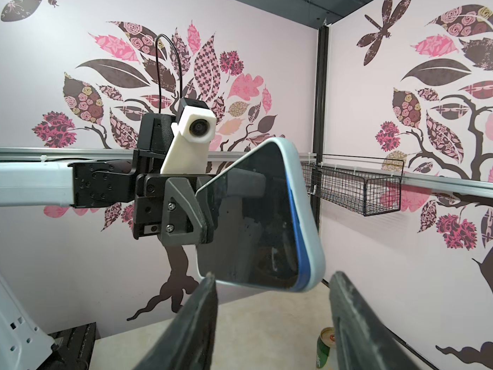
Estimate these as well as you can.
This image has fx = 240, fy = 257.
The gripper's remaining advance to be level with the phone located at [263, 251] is 3.3 centimetres.
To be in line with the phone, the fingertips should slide 0.7 centimetres to the left.
